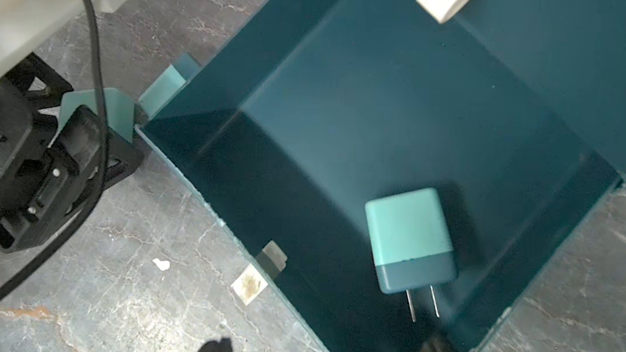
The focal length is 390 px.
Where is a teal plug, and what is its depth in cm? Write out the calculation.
Pixel: (408, 234)
Opposite edges: (375, 264), (452, 248)
Span in pixels = sqrt((452 - 375)^2 + (264 - 248)^2) = 79 px
Physical span ≈ 4.1 cm
Distance from the camera = focal length * physical span / span in pixels = 390 * 4.1 / 79 = 20.2 cm
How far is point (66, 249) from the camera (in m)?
0.26
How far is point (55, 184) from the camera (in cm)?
18.0
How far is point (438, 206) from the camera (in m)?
0.21
